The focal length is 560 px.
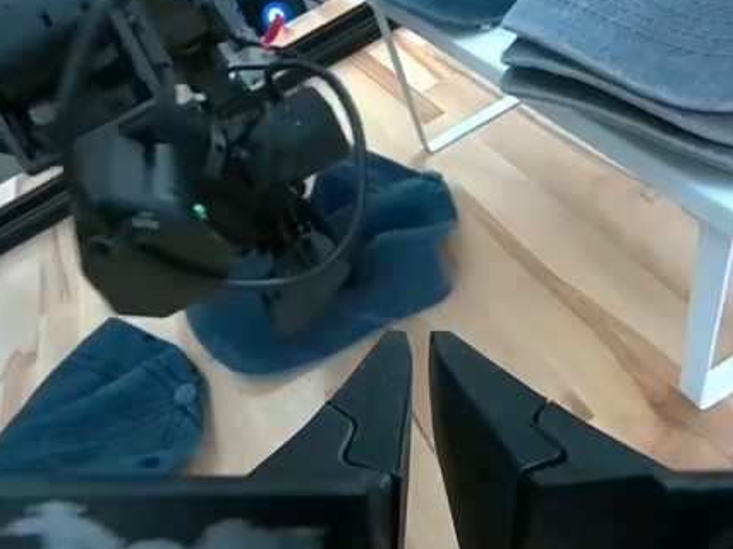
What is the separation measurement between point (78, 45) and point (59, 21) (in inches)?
0.44

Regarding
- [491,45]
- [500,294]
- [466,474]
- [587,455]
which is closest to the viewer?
[587,455]

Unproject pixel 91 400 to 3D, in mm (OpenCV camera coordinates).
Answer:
(-196, 90, 400)

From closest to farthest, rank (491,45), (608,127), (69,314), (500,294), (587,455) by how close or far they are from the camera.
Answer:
1. (587,455)
2. (608,127)
3. (491,45)
4. (500,294)
5. (69,314)

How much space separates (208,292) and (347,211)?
7.37 inches

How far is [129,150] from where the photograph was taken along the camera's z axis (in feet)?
0.826

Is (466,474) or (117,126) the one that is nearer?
(466,474)

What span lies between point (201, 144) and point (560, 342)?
0.243m

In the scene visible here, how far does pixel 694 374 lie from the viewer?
0.276 m

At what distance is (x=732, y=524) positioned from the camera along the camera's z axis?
33 millimetres

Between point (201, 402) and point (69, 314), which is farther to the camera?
point (69, 314)

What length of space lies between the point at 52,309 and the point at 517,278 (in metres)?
0.462

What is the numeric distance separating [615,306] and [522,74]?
0.188 meters

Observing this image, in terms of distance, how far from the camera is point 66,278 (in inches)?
23.32

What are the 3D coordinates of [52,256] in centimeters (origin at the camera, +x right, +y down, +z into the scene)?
(-35.7, -2.1, 63.6)

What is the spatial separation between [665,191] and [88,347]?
16.22 inches

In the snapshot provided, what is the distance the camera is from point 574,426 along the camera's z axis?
67 mm

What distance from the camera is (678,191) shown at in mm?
202

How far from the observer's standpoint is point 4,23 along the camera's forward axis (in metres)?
0.237

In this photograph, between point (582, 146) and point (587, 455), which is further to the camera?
point (582, 146)

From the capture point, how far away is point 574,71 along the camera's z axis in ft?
0.599

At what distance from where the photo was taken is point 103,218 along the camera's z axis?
0.232 metres

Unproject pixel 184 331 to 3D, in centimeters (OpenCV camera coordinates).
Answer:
(-15.4, 4.9, 47.4)
